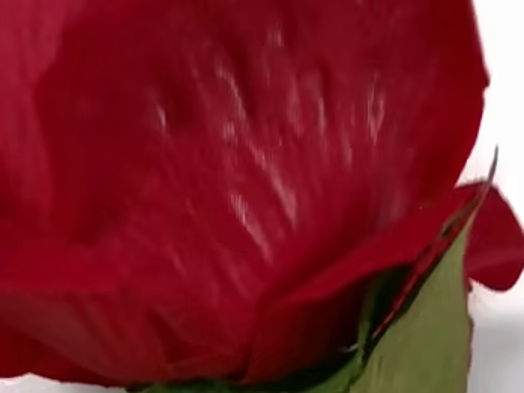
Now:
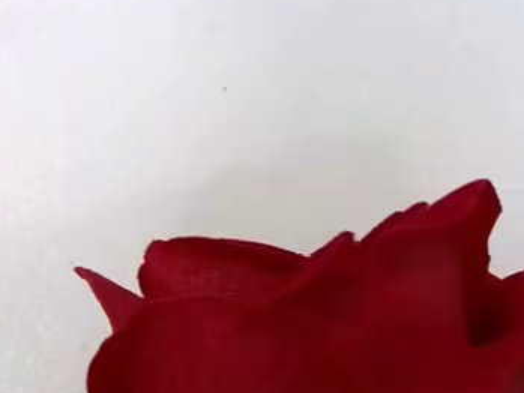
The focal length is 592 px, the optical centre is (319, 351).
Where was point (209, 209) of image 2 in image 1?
out of view
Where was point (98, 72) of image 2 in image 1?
out of view
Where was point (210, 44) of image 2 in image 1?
out of view
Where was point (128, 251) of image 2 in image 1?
out of view
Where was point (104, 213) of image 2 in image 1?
out of view
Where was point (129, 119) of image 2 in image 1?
out of view
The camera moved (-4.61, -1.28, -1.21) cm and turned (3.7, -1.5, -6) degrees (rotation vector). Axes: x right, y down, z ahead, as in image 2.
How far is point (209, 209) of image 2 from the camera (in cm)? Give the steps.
Match in image 1: out of view, so can't triangulate
Estimated depth ~ 13.2 cm
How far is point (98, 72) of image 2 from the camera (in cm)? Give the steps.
Match in image 1: out of view, so can't triangulate
Estimated depth ~ 13.7 cm
